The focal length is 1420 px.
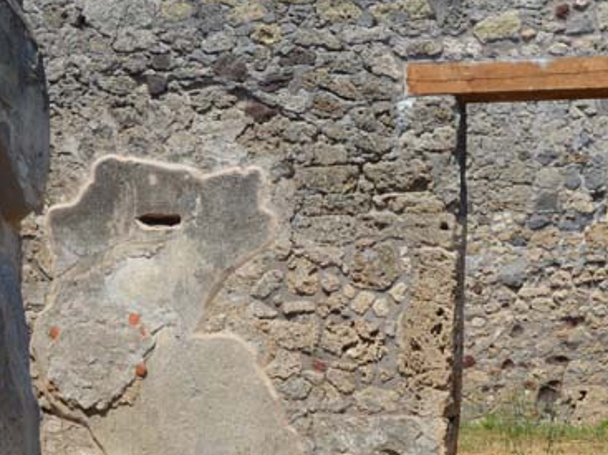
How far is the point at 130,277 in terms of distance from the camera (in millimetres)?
7347

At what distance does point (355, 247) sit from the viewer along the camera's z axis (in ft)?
23.7

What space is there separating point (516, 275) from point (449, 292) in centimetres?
448

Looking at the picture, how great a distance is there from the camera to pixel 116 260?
7387 millimetres

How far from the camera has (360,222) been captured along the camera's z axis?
7220 mm

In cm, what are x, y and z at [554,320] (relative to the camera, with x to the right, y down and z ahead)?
(205, 75, 1147)

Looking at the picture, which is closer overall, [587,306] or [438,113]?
[438,113]

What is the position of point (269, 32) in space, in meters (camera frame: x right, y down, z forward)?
(-0.17, -1.00, 7.43)

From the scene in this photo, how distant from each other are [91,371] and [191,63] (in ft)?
5.47

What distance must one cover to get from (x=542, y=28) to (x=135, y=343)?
8.56ft

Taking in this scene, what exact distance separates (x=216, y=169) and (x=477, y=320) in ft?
15.8

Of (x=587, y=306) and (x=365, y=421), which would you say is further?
(x=587, y=306)

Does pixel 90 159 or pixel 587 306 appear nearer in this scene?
pixel 90 159

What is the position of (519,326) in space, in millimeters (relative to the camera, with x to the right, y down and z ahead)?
(1769, 813, 11538)

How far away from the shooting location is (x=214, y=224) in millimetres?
7342

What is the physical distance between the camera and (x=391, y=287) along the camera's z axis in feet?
23.5

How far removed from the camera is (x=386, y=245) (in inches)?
283

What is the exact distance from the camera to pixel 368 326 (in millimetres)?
7174

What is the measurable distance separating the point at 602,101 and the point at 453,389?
5.02 meters

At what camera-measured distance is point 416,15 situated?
7281 millimetres

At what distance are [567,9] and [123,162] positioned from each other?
240 cm
